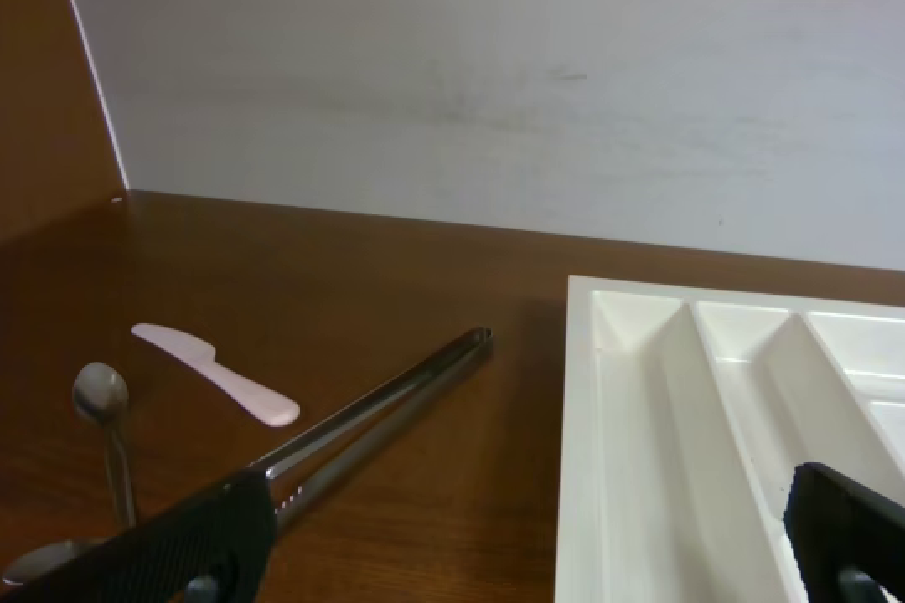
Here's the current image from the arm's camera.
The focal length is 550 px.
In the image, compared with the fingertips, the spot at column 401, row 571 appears lower.
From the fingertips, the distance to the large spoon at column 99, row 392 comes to 34.9 centimetres.
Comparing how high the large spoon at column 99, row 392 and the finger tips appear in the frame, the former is higher.
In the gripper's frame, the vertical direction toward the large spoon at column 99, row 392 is down.
